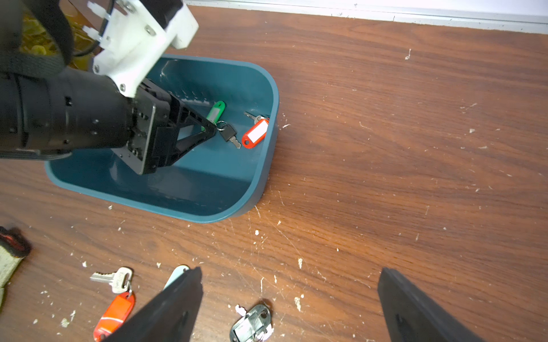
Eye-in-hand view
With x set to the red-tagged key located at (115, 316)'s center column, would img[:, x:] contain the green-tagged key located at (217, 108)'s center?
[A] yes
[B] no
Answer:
[A]
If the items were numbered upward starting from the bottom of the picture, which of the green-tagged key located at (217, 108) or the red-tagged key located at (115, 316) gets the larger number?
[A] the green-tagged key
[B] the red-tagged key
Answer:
[A]
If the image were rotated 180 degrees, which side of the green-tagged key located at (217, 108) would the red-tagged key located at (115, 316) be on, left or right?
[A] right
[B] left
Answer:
[A]
